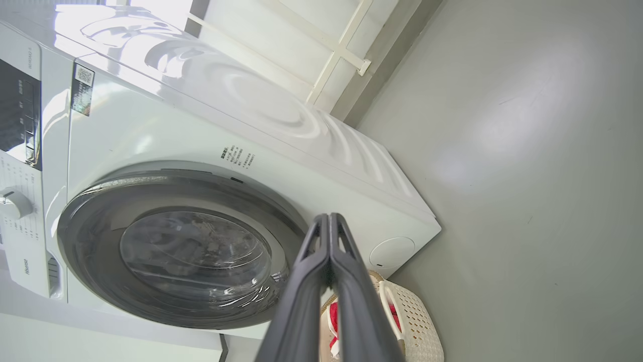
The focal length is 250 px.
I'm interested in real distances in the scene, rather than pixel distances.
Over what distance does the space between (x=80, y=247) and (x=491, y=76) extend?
0.88 metres

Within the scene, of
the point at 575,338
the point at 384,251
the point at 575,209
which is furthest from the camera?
the point at 384,251

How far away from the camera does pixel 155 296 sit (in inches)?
21.40

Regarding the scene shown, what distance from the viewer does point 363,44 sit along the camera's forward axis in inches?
44.20

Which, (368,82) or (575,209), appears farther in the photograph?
(368,82)

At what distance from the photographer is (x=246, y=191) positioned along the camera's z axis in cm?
37.3

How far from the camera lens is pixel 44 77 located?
0.28m

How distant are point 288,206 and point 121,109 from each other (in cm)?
26.9

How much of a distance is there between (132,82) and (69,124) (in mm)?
106

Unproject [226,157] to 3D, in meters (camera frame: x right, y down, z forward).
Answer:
(-0.137, -0.035, 0.371)

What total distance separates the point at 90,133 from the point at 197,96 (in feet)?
0.48

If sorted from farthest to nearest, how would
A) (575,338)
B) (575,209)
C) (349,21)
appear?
(349,21), (575,209), (575,338)

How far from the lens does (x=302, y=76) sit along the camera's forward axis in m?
1.12

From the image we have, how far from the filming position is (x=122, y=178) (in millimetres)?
335

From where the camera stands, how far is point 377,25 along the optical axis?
1.09 metres

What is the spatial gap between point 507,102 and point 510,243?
299mm

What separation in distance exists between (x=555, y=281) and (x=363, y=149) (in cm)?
44.6

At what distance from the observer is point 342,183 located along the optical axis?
0.42 metres

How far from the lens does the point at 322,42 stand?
3.309ft

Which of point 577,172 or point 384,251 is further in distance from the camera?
point 384,251

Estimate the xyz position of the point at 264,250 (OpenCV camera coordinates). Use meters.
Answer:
(-0.108, 0.142, 0.505)

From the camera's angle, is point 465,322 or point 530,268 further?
point 465,322

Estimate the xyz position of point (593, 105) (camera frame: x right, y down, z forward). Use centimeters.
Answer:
(43.7, -11.9, 36.8)
